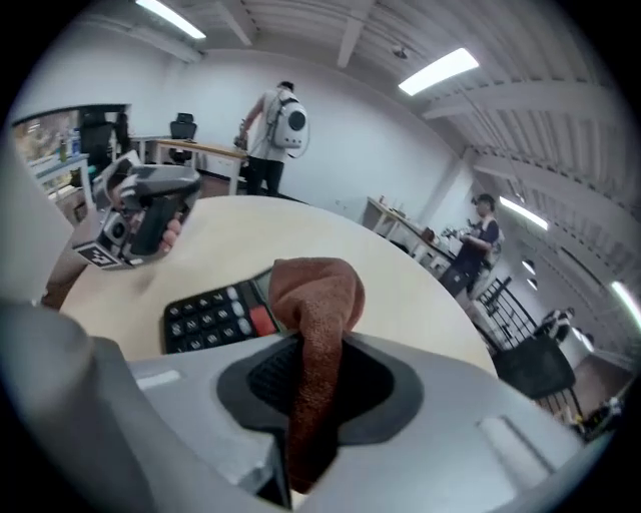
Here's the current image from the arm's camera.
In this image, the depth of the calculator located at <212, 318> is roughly 127mm.
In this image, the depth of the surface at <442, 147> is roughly 2242mm.
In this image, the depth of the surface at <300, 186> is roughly 2866mm.
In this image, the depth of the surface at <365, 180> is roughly 2780mm.
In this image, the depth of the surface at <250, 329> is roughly 134mm.
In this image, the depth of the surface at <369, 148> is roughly 2423mm.
